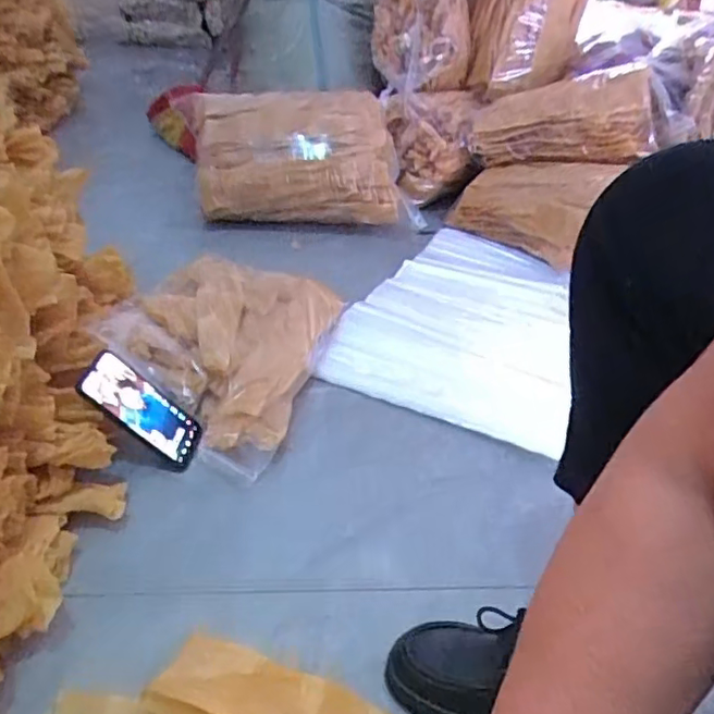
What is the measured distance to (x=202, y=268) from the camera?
101.8cm

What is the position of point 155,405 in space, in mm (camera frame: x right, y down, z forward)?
(-248, 60, 784)

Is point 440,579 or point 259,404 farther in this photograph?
point 259,404

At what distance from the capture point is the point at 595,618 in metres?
0.280

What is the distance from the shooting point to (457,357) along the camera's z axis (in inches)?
39.45

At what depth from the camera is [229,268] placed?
39.90 inches

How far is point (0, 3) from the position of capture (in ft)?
5.403

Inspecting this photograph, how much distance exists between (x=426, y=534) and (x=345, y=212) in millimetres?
784

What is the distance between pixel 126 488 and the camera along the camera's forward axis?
73.7cm

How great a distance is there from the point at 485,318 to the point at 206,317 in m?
0.477

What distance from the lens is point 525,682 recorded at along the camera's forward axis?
0.293 m

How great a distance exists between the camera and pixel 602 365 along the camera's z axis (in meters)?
0.523

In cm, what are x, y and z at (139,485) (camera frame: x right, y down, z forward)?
(-25.7, 15.2, 75.3)

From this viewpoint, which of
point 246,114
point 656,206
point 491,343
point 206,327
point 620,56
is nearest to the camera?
point 656,206

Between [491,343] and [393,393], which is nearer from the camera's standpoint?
[393,393]

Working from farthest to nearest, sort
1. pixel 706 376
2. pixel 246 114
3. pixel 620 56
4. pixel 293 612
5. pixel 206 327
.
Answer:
pixel 620 56 > pixel 246 114 > pixel 206 327 > pixel 293 612 > pixel 706 376

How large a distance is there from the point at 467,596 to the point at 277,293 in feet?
1.745

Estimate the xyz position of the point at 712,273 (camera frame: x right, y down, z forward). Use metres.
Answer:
(0.268, -0.063, 0.480)

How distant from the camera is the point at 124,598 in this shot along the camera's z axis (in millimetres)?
642

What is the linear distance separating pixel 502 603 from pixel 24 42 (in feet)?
6.586

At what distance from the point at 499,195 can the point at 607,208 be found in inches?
37.00

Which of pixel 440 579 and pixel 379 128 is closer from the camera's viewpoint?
pixel 440 579

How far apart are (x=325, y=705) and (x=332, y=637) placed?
0.307 ft
